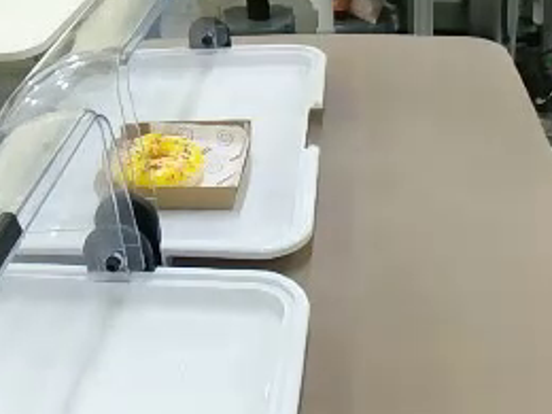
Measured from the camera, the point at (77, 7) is 1334 mm away.
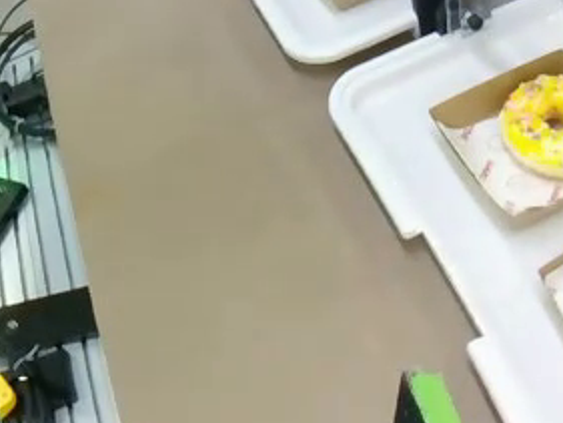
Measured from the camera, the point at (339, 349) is 534 mm away.
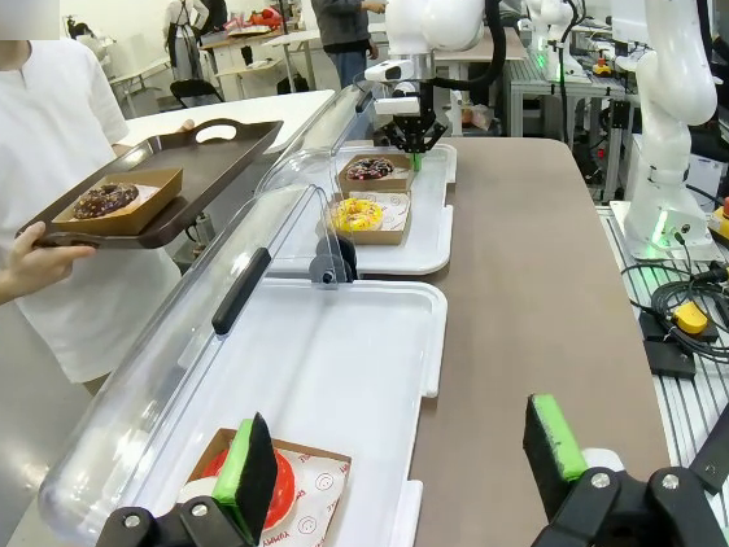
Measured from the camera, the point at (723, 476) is 447 mm away.
